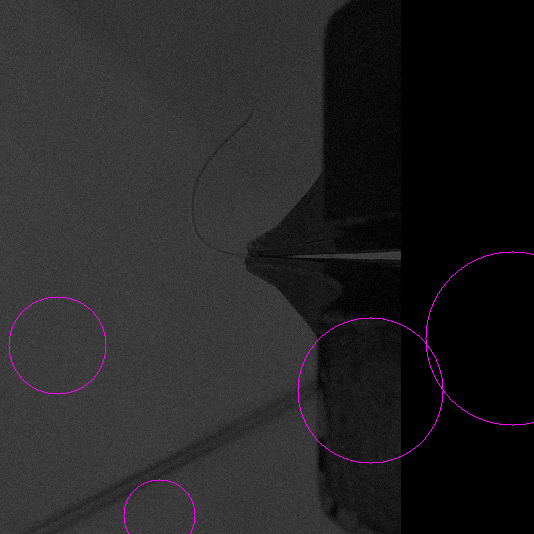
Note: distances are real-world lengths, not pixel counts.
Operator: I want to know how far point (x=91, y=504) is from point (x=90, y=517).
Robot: 2.5 centimetres
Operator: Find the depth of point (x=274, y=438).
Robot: 96.5 centimetres
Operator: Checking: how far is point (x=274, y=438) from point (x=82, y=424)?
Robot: 49.9 centimetres
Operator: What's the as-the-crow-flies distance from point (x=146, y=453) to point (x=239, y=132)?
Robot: 73.5 centimetres
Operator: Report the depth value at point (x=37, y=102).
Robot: 51.4 centimetres
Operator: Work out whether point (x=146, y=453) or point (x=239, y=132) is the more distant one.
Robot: Point (x=146, y=453)
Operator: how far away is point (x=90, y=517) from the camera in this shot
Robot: 80.3 centimetres
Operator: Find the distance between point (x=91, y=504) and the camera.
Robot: 82.1 centimetres
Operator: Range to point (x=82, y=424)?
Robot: 74.4 centimetres
